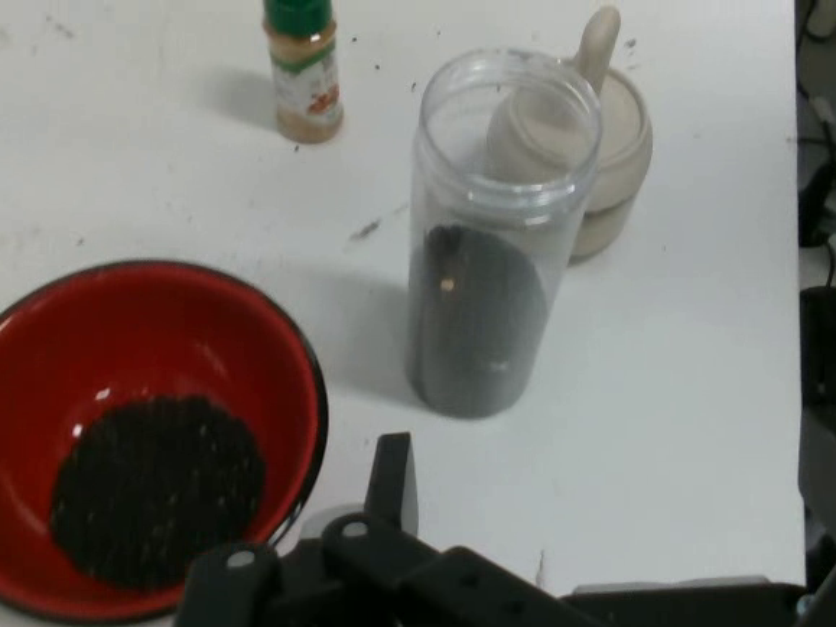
Teleop here, how wide is the jar so I can set the jaws?
[A] 12.2 cm [B] 47.8 cm [C] 6.2 cm [D] 24.2 cm
C
If I'm looking through this camera, how far away is the jar?
[A] 29.8 cm [B] 13.7 cm [C] 6.3 cm [D] 64.8 cm
A
For this image, determine the depth of the bowl.
[A] 7.2 cm [B] 40.3 cm [C] 22.7 cm [D] 12.8 cm
B
